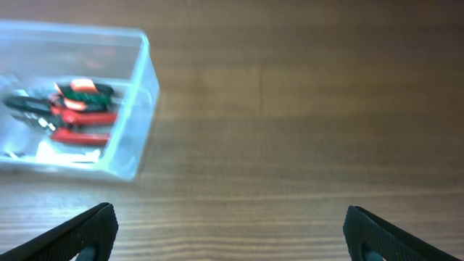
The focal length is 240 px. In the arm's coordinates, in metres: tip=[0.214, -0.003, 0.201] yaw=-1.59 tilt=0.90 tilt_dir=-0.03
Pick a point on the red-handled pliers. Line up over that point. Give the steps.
Red-handled pliers: at (46, 116)
Spot straight below the gripper: (228, 237)
Error right in the image ≈ -0.275 m
Error up in the image ≈ 0.163 m
Image right, in the arm's axes = (cos(yaw), sin(yaw)) = (cos(-1.59), sin(-1.59)) = (-0.019, -1.000)
Image up, in the arm's axes = (-sin(yaw), cos(yaw)) = (1.000, -0.019)
Move = error right * image right + error up * image up = -0.275 * (-0.019, -1.000) + 0.163 * (1.000, -0.019) = (0.168, 0.272) m
Goal = tip + move = (0.214, -0.003) + (0.168, 0.272) = (0.382, 0.269) m
Distance to move = sqrt(0.168^2 + 0.272^2) = 0.320 m
Lined up before moving (within 0.02 m)? 0.320 >= 0.02, so no
